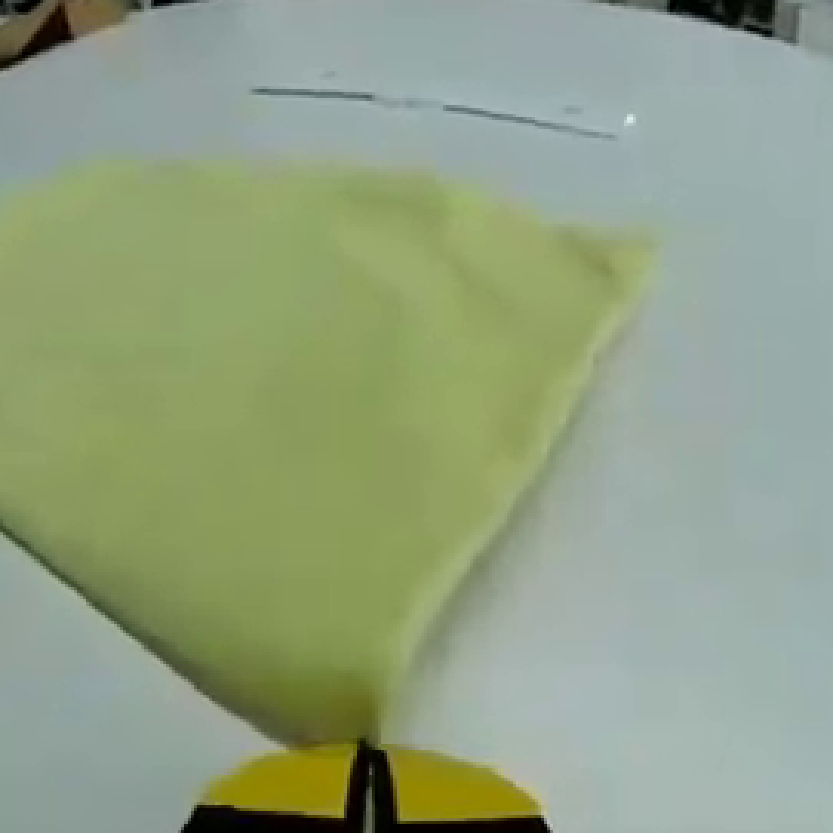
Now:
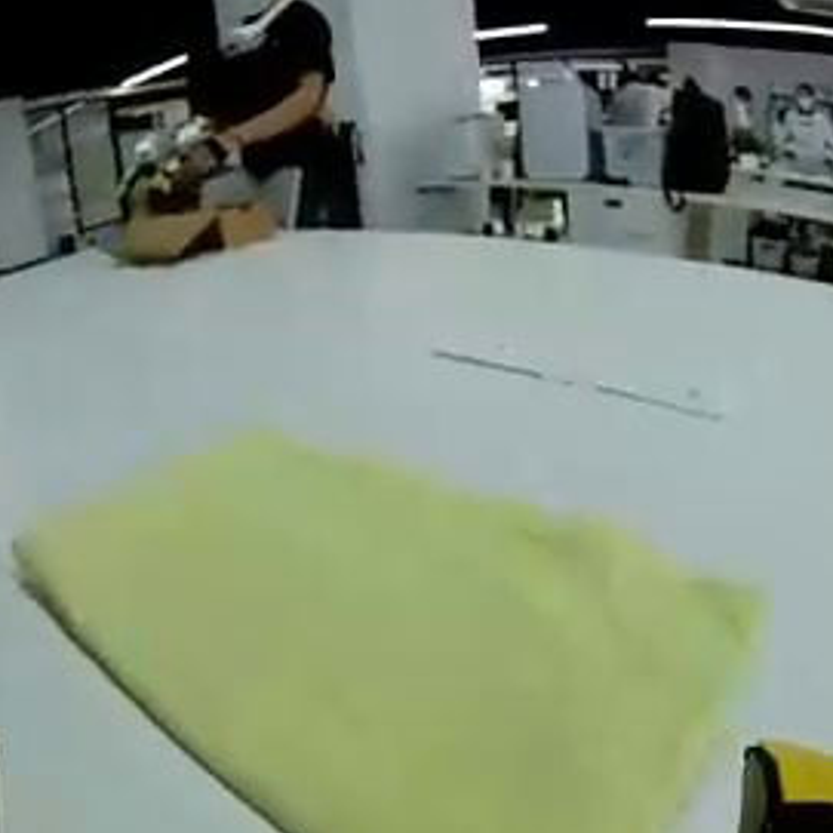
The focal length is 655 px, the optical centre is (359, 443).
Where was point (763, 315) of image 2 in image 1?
[673, 50]
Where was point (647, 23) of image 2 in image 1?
out of view
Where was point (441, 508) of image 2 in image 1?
[206, 255]
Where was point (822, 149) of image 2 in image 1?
out of view
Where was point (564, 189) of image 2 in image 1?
out of view
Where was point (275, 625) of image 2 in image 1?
out of view
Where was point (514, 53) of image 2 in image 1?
out of view
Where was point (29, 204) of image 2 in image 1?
out of view
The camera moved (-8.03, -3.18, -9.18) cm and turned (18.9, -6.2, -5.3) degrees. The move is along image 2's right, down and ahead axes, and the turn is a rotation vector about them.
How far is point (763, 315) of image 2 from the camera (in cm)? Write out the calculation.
In image 1: (673, 50)
Lens distortion: too large to triangulate
Depth by eye ~ 68.6 cm
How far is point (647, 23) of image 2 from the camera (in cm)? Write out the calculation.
In image 1: out of view, so can't triangulate
Depth by eye ~ 480.2 cm
